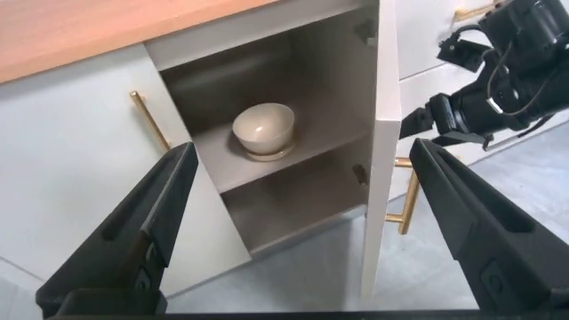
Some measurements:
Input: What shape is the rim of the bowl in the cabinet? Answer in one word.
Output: Round
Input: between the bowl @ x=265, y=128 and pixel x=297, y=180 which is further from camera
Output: pixel x=297, y=180
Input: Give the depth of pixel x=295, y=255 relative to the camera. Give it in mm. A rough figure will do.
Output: ~938 mm
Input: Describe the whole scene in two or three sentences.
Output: A white cabinet with a wooden top and gold handles stands on a grey floor, with one of its doors open. A pale bowl sits on the upper shelf inside, and the space below it looks empty. Dark gripper jaws frame the view, and part of another black robotic device is visible at the right.
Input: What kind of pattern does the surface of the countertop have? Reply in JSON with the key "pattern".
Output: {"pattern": "wood grain"}
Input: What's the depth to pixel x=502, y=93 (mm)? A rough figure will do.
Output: ~291 mm
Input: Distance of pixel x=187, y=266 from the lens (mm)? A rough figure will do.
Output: ~743 mm
